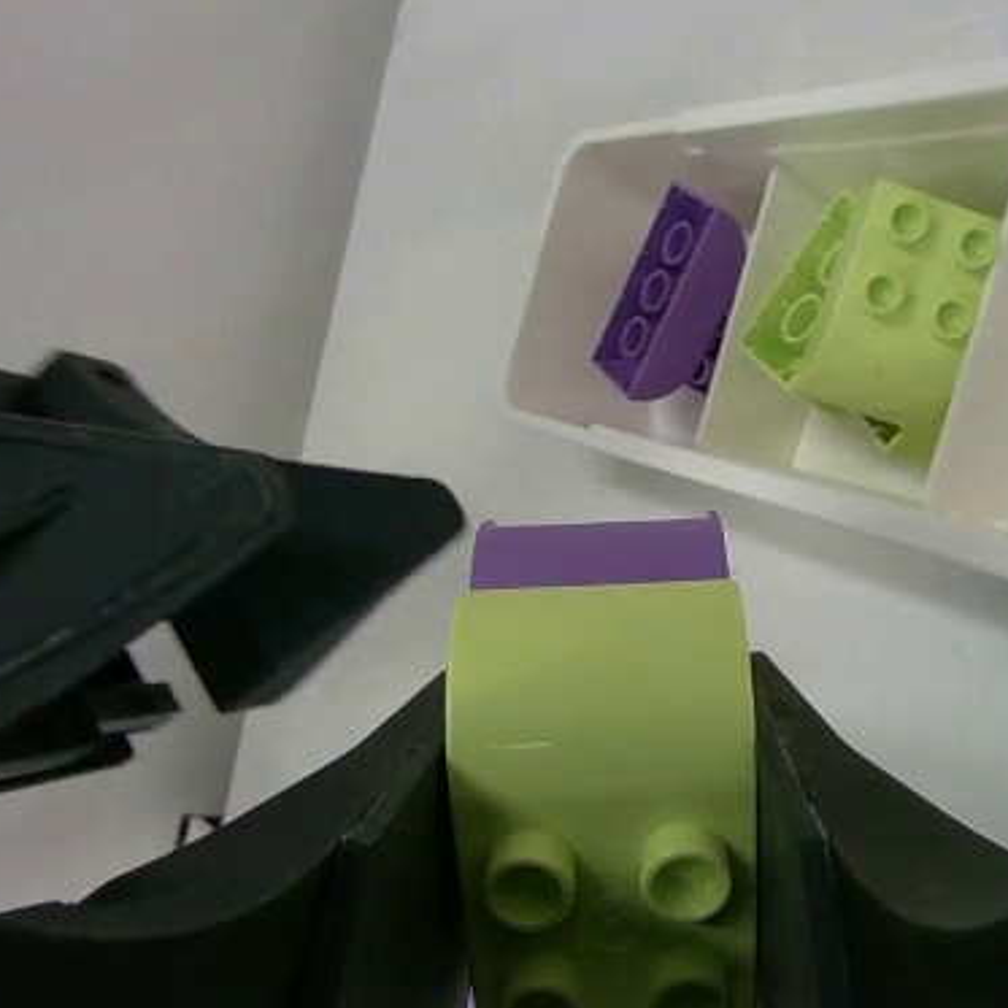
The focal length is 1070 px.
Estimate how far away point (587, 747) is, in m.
0.108
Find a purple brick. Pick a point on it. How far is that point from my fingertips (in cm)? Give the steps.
Where the fingertips would meet: pixel (615, 678), depth ≈ 14.9 cm
Purple brick: pixel (668, 314), depth ≈ 31.8 cm
Forward = object depth − fingertip depth = 31.8 − 14.9 = 16.9 cm
Right of the fingertips ≈ 1.0 cm
Down from the fingertips ≈ -8.6 cm
Total distance = √(forward² + right² + down²) = √(16.9² + 1.0² + (-8.6)²) = 19.0 cm
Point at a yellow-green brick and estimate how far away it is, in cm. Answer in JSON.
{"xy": [598, 701], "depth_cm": 10.9}
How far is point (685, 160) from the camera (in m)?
0.321
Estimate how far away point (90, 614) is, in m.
0.165
